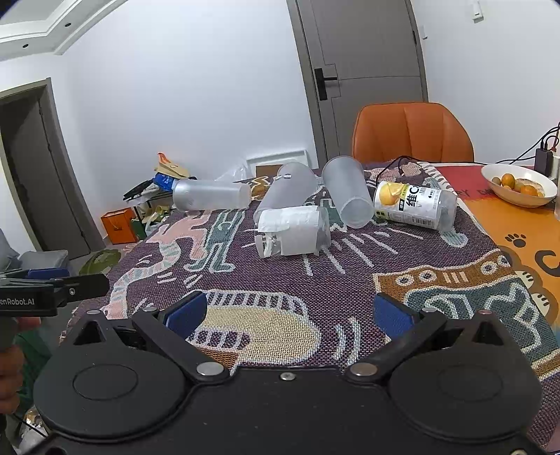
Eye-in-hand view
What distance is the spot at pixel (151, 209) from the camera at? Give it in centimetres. roughly 216 cm
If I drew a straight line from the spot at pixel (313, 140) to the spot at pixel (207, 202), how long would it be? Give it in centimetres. roughly 142 cm
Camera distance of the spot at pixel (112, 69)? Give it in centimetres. roughly 159 cm
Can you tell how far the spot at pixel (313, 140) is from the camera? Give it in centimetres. roughly 182 cm
